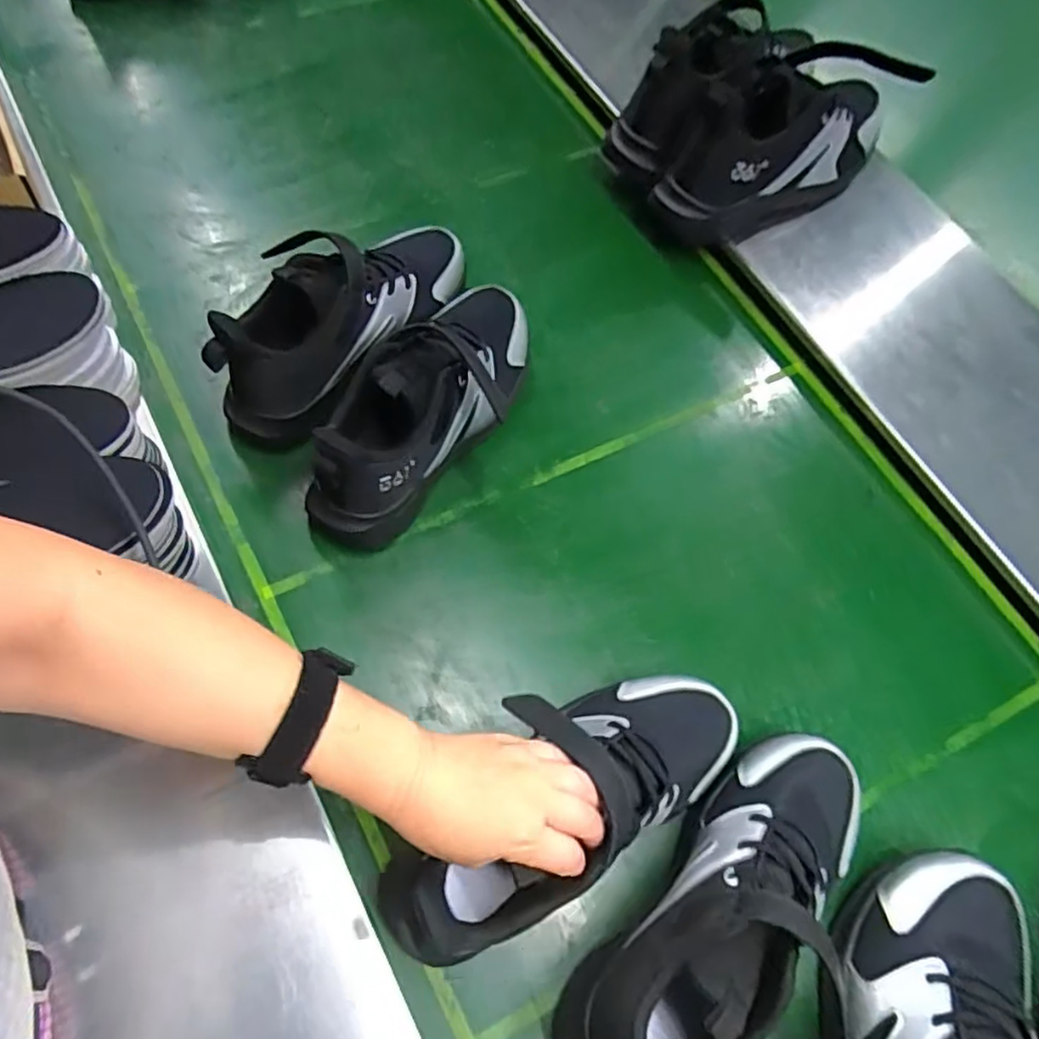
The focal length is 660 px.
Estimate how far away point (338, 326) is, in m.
0.495
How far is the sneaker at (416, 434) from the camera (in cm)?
52.3
